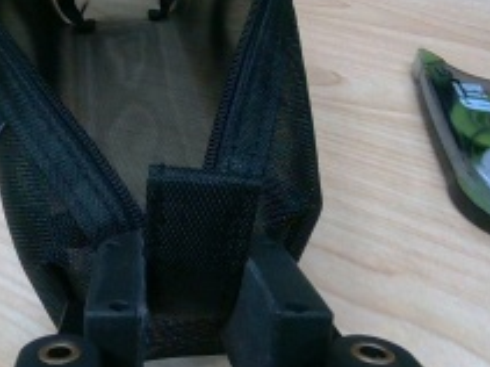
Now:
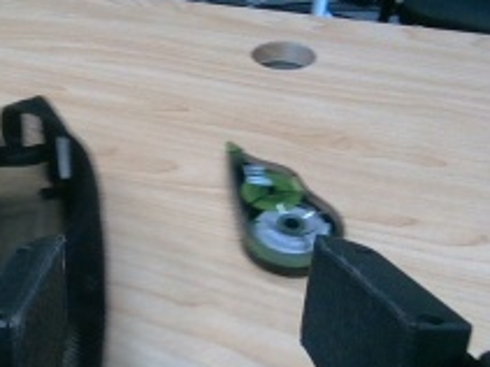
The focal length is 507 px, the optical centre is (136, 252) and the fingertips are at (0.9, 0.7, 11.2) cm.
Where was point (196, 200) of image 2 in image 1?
[375, 127]
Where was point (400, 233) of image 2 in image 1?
out of view
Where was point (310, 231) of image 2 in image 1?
out of view
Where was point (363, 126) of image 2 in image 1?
out of view
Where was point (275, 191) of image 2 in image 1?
out of view
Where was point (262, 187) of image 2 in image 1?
[484, 114]
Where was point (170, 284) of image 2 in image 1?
[352, 240]
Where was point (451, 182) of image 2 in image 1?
out of view
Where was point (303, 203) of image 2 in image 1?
out of view
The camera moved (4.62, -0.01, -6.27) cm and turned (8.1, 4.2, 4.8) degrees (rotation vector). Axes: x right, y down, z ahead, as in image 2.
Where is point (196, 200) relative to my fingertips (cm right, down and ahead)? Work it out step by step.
Match in image 1: (375, 127)
Lens distortion: small
With the camera's turn undone = (375, 127) rotated by (-8.1, -4.2, -4.8) degrees = (318, 187)
Shift in x = 318 − 196 = 122 px
Pixels from centre = 318 − 136 = 182 px
Depth = (focal length × move right − pixels from centre × move ahead) / shift = (507 × 4.62 − 182 × (-6.27)) / 122 = (2342.34 − (-1141.14)) / 122 = 3483.48 / 122 = 28.6 cm
Right of the camera = (x − centre x) × depth / focal length = (196 − 136) × 28.6 / 507 = 3.4 cm
Down from the camera = (y − centre y) × depth / focal length = (200 − 252) × 28.6 / 507 = -2.9 cm
From the fingertips = (right, down, depth) − fingertips = (3.4, -2.9, 28.6) − (0.9, 0.7, 11.2) = (2.5, -3.6, 17.4) cm
Is that point where the fingertips would close? no
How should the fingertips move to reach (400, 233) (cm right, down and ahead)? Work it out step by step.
Match in image 1: out of view, so can't triangulate
Depth ≈ 25.5 cm
Right of the camera = (x − centre x) × depth / focal length = (400 − 136) × 25.5 / 507 = 13.3 cm
Down from the camera = (y − centre y) × depth / focal length = (233 − 252) × 25.5 / 507 = -1.0 cm
From the fingertips = (right, down, depth) − fingertips = (13.3, -1.0, 25.5) − (0.9, 0.7, 11.2) = (12.4, -1.7, 14.3) cm
Is that point where the fingertips would close? no
